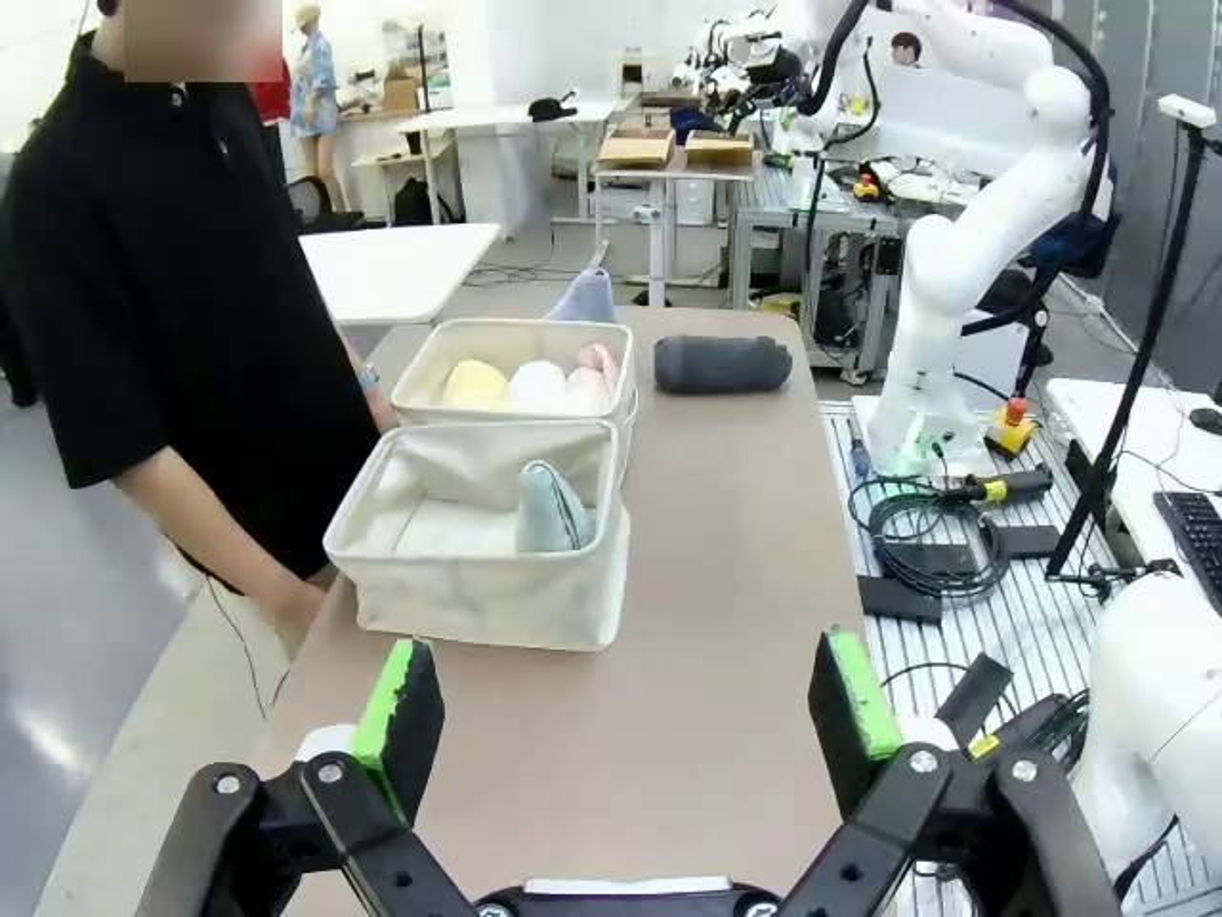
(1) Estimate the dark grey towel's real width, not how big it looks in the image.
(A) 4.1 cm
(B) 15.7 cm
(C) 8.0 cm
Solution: (C)
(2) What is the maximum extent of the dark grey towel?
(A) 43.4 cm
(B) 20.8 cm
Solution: (B)
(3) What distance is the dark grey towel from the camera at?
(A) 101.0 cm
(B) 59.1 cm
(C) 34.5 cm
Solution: (A)
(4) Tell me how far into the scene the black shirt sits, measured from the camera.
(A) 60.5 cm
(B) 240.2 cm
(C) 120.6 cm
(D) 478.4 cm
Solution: (A)
